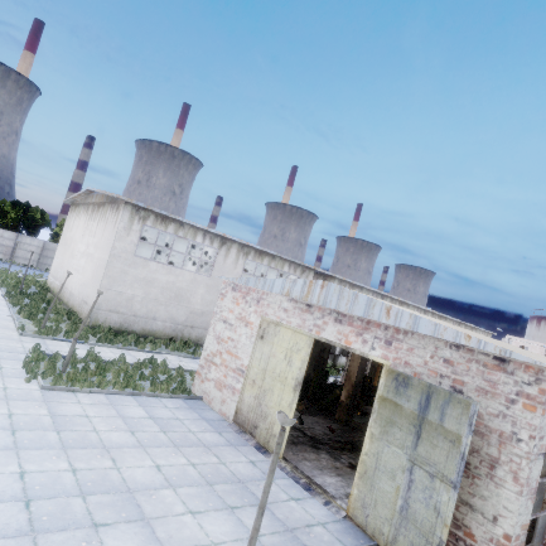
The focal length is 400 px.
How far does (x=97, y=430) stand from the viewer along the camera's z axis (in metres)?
11.2

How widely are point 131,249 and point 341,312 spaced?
1683cm

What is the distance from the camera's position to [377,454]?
9879 millimetres

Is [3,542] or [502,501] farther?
[502,501]

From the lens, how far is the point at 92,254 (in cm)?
2697

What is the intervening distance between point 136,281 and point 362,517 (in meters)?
19.5

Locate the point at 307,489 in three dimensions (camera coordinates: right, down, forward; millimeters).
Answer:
(930, 5984, 11149)

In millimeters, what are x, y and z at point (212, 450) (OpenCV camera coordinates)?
(-1802, 5284, 11998)

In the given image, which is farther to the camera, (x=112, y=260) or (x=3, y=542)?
(x=112, y=260)

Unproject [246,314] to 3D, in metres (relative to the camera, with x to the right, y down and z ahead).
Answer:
(-1.04, 1.64, 15.73)

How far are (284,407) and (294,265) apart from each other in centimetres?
2049

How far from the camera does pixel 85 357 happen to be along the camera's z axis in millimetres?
17016

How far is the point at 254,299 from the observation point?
614 inches

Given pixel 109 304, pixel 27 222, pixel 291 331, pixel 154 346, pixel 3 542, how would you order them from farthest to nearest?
pixel 27 222, pixel 109 304, pixel 154 346, pixel 291 331, pixel 3 542

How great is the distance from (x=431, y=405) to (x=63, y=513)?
7.68 m

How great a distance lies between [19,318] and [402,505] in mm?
21212

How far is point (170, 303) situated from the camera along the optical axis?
26770 millimetres

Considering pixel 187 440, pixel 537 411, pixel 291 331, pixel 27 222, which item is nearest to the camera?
pixel 537 411

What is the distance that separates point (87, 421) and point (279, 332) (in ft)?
21.0

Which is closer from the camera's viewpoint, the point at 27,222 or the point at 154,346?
the point at 154,346

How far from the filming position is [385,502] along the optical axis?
9.33 m

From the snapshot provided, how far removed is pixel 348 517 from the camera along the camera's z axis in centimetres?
1023

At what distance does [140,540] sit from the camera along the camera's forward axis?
7351mm
